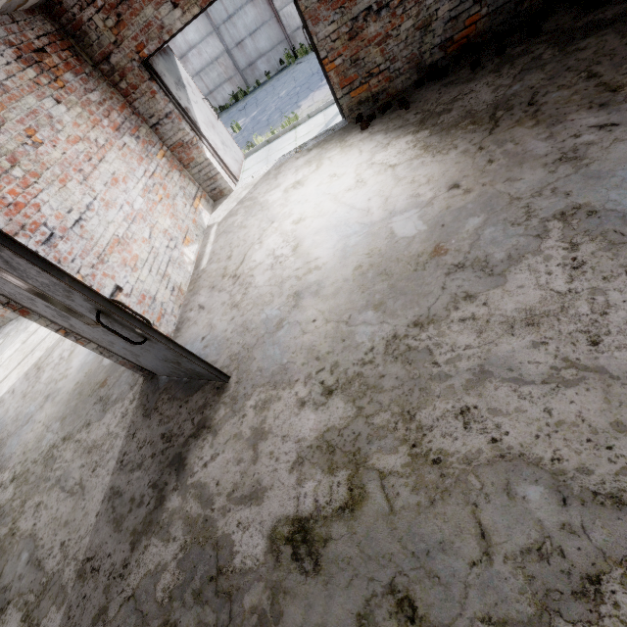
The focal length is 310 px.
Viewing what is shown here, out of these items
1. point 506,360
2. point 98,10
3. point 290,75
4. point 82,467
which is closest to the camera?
point 506,360

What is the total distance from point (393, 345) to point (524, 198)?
168 cm

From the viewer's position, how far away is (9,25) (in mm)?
3512

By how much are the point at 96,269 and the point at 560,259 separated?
14.1 ft

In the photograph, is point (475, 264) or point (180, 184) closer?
point (475, 264)

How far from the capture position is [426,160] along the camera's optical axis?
361 cm

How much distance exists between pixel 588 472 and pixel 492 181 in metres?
2.46

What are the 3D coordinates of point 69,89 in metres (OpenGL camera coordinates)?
(-3.09, 2.83, -3.96)

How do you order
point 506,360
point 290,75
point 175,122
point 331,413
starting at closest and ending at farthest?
point 506,360 → point 331,413 → point 175,122 → point 290,75

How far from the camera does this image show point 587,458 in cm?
155

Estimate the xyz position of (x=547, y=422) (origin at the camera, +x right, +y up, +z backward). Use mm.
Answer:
(1274, -595, -1709)

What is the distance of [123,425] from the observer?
352 centimetres

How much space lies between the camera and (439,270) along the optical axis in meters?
2.63

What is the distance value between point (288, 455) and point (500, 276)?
2.06 meters

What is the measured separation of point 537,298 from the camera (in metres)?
2.11

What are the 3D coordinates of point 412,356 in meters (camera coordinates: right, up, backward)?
(0.73, -0.31, -2.31)

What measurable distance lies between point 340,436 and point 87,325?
7.70 feet

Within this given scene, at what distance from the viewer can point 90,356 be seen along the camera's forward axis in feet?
16.3

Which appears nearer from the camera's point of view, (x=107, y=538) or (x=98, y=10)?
(x=107, y=538)

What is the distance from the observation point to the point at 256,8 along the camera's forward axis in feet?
48.2

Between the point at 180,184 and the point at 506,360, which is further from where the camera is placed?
the point at 180,184

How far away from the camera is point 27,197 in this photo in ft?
10.0

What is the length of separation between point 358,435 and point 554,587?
3.77 ft
